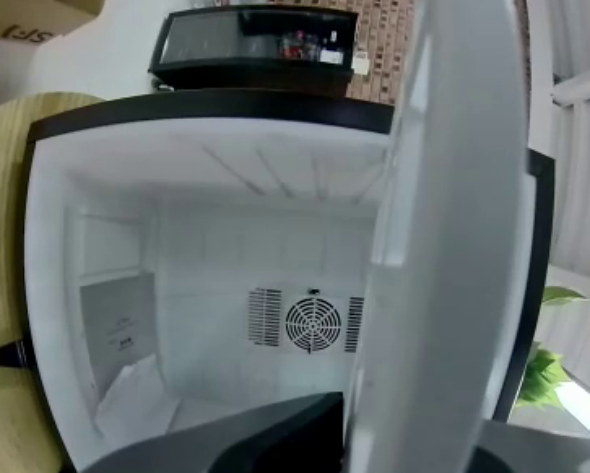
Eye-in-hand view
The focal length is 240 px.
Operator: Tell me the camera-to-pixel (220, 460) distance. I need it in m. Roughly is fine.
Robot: Estimated at 0.05 metres.
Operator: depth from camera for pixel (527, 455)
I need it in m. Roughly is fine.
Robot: The depth is 0.03 metres.
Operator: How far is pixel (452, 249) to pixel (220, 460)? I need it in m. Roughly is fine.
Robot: It's about 0.08 metres.
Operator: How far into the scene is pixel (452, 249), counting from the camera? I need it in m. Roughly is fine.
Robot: Pixel (452, 249) sits about 0.04 metres away.
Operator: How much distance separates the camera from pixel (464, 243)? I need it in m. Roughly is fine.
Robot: Roughly 0.04 metres from the viewpoint.
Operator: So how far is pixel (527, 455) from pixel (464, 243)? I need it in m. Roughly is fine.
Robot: Around 0.06 metres, point to point.
